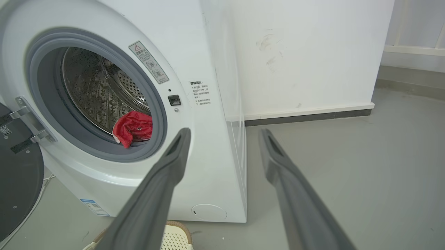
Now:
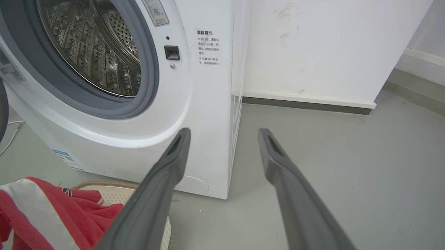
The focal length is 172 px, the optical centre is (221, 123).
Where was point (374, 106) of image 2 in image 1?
[372, 106]
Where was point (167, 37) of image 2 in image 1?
[169, 90]
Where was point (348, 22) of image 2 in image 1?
[324, 38]
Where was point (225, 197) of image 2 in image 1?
[244, 220]
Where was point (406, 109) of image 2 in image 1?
[407, 101]
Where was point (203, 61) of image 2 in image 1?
[198, 102]
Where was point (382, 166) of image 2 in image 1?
[395, 163]
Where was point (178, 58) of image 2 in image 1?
[179, 103]
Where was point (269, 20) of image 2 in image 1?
[254, 51]
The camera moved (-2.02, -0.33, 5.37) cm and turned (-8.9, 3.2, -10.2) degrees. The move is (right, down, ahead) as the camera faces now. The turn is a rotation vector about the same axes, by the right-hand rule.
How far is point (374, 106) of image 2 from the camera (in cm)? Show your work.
Same point in image 1: (372, 106)
Lens distortion: too large to triangulate
Depth by eye ~ 84.9 cm
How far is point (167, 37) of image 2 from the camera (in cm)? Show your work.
Same point in image 1: (169, 90)
Lens distortion: small
Without the rotation = (169, 90) rotated by (8.9, -3.2, 10.2) degrees = (165, 50)
Disparity in y = 50 - 37 = 13 px
Pixels from centre = 50 - 123 = -73 px
Depth = (focal length * move down - pixels from centre * move ahead) / disparity = (172 * (-0.33) - (-73) * 5.37) / 13 = (-56.76 - (-392.01)) / 13 = 335.25 / 13 = 25.8 cm
